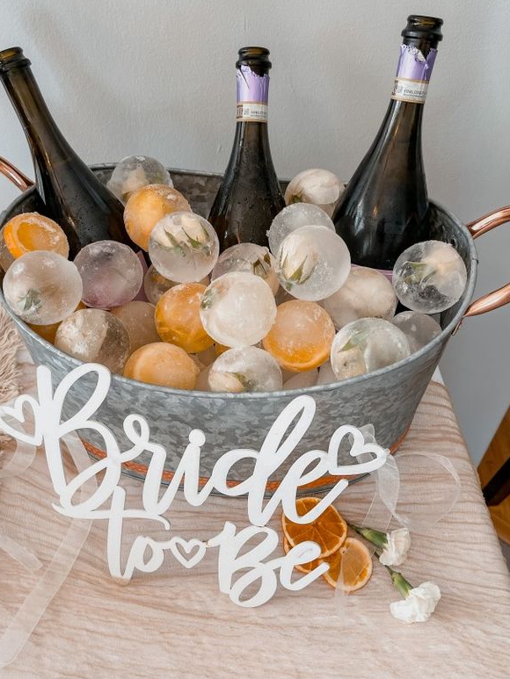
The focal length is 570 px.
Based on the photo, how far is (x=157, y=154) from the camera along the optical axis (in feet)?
2.19

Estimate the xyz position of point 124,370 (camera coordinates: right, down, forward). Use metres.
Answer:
(-0.10, 0.02, 0.44)

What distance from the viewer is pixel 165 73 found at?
1.99 ft

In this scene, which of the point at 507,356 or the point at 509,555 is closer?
the point at 507,356

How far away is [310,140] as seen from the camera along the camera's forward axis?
669mm

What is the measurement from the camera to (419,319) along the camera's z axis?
47cm

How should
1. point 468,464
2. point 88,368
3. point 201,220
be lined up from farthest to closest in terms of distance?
point 468,464, point 201,220, point 88,368

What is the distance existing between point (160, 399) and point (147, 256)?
0.23m

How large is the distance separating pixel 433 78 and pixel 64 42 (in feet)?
1.28

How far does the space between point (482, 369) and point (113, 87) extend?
72 cm

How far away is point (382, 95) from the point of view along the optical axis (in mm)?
638

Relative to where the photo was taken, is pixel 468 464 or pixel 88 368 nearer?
pixel 88 368

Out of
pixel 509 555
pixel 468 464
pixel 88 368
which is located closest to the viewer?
pixel 88 368

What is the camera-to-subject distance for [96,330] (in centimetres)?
42

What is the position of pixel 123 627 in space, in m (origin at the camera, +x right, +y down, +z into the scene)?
(-0.10, 0.21, 0.42)

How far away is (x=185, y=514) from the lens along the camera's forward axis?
1.61 ft

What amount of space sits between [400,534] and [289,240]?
0.25m

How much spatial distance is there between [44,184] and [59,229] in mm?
112

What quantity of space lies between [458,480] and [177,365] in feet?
0.91

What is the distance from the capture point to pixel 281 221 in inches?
18.9

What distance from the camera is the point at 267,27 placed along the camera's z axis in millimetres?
585

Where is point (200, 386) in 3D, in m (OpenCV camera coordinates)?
(-0.04, 0.04, 0.45)

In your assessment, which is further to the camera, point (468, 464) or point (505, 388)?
point (505, 388)
